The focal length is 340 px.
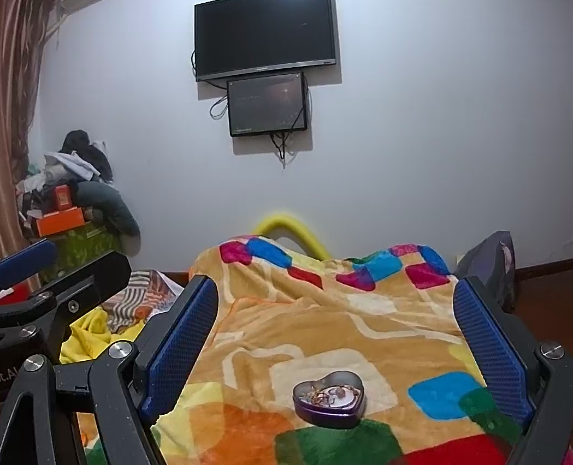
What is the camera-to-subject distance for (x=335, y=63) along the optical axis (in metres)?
1.441

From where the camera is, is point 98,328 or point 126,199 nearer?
point 98,328

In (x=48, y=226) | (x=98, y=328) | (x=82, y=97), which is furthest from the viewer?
(x=82, y=97)

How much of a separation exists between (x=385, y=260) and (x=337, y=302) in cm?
26.1

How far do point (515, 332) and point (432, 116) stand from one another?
5.456ft

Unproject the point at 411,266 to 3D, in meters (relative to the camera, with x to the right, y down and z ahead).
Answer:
(0.360, 0.105, 0.936)

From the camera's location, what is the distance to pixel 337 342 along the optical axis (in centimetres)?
56.8

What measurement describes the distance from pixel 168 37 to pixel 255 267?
1.461m

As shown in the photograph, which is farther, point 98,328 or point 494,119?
point 494,119

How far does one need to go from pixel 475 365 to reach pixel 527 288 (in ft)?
5.192

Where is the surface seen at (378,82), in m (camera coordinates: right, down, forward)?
(0.438, -0.733, 1.491)

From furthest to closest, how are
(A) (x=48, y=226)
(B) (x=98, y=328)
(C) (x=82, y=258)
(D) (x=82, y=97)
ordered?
(D) (x=82, y=97), (C) (x=82, y=258), (A) (x=48, y=226), (B) (x=98, y=328)

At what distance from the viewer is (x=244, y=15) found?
141.9cm

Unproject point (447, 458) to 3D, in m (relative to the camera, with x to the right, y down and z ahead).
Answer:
(0.166, 0.263, 0.287)

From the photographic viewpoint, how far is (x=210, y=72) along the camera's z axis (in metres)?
1.533

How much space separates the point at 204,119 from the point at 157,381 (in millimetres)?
1764

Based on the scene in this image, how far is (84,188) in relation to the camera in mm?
1601

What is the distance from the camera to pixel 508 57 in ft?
4.329

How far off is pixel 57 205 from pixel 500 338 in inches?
73.67

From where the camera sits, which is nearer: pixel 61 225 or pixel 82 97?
pixel 61 225

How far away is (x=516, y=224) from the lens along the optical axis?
1.587 m

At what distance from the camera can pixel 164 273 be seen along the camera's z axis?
1.293 m

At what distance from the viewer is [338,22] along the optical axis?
1.429 meters
